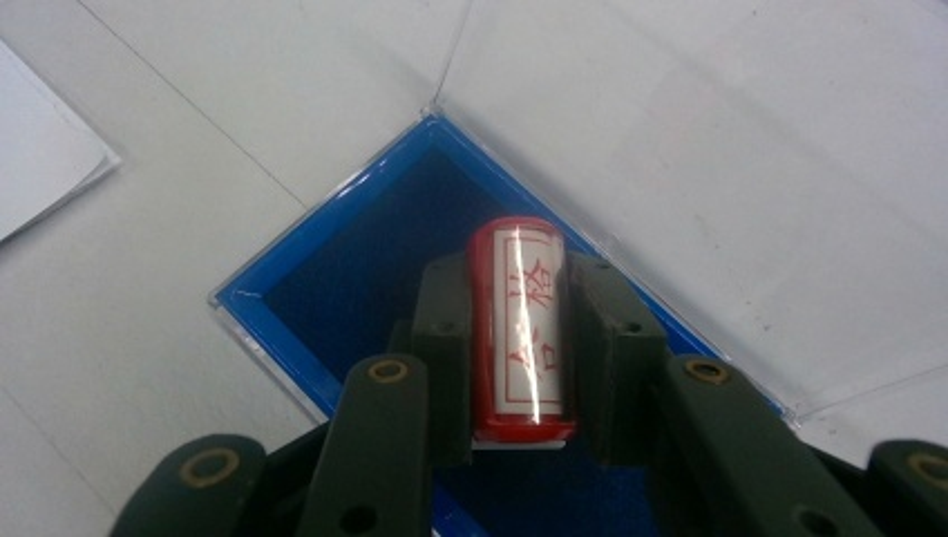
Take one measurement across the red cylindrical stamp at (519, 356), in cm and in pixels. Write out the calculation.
Physical size: about 4.5 cm
Edge pixels: (513, 217), (524, 441)
Size in pixels = sqrt((524 - 513)^2 + (441 - 217)^2) = 224 px
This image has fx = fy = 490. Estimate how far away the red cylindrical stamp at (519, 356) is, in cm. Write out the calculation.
Depth = focal length * physical size / size in pixels = 490 * 4.5 / 224 = 9.8 cm
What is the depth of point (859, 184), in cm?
17.3
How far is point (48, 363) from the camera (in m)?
0.132
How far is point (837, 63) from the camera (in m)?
0.189
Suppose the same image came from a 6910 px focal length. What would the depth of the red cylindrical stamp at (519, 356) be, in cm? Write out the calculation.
Depth = focal length * physical size / size in pixels = 6910 * 4.5 / 224 = 138.8 cm
